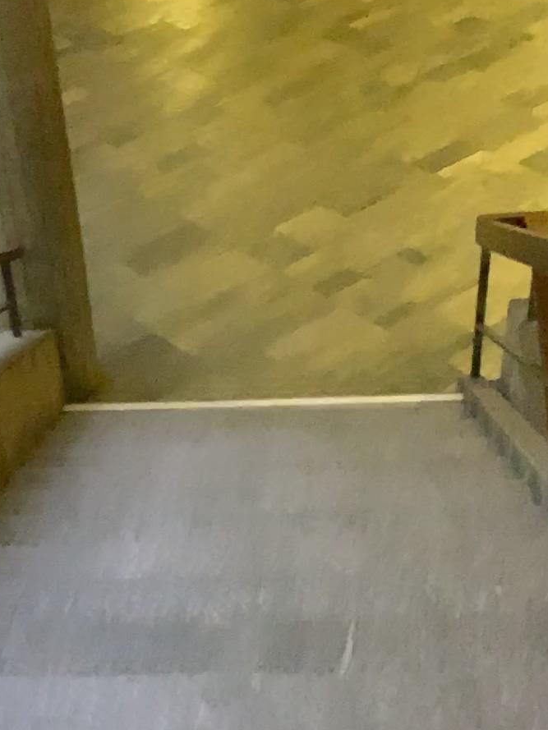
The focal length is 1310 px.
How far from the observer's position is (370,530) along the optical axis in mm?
4169

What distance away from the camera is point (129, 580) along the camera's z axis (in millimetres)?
3750

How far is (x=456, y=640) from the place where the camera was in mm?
3190

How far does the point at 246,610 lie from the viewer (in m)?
3.47

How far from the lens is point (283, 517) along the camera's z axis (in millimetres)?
4316

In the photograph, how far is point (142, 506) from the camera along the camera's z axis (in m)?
4.49
